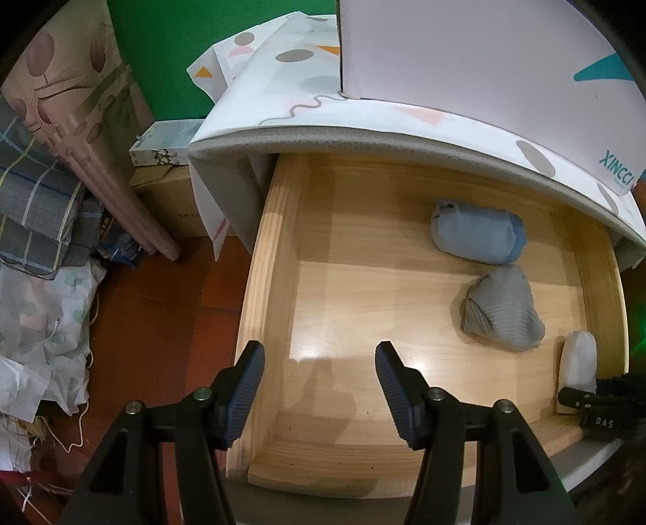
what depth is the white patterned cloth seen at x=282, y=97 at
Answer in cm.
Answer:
It's about 11.6 cm away.
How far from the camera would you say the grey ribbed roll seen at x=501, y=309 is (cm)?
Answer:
Its depth is about 16.6 cm.
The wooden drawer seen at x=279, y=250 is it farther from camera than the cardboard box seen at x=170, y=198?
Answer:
no
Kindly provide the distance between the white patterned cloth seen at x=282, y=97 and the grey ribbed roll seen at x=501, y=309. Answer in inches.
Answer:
~8.8 in
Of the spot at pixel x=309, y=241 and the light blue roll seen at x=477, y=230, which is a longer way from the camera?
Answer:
The farther one is the spot at pixel x=309, y=241.
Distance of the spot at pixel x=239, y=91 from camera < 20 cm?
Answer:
yes
